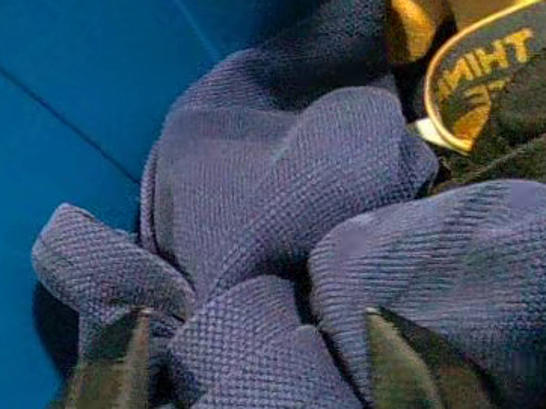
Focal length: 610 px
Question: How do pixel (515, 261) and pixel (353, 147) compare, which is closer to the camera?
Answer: pixel (515, 261)

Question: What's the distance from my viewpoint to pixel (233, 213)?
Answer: 0.131 m

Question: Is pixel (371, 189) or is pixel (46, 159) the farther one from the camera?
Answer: pixel (46, 159)

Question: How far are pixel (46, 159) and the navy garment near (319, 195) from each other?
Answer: 0.073 m

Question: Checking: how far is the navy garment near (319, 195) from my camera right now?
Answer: 0.131 m

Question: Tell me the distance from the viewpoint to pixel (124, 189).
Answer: 0.181 m

